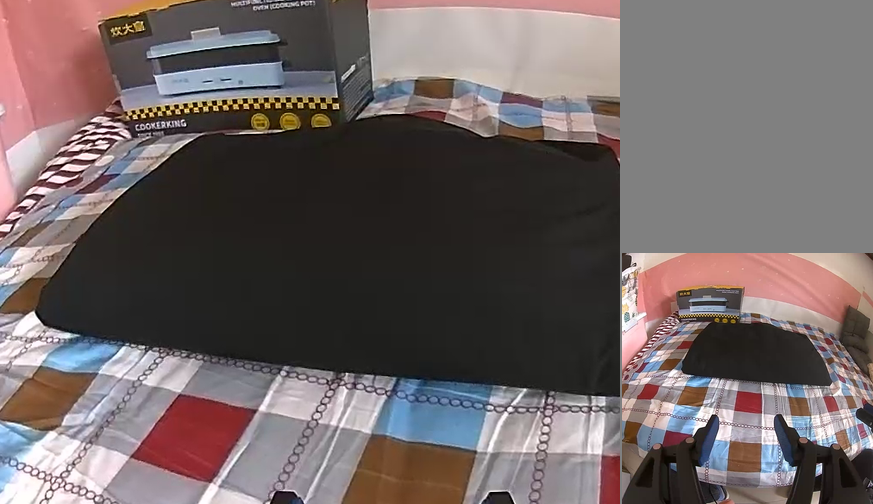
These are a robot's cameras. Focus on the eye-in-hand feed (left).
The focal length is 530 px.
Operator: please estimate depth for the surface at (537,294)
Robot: Maybe 34.3 centimetres.
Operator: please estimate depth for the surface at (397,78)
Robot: Maybe 94.9 centimetres.
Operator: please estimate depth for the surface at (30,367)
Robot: Maybe 44.3 centimetres.
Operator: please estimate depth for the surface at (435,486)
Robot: Maybe 29.2 centimetres.
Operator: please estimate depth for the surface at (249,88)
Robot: Maybe 83.4 centimetres.
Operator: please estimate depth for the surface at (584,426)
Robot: Maybe 30.9 centimetres.
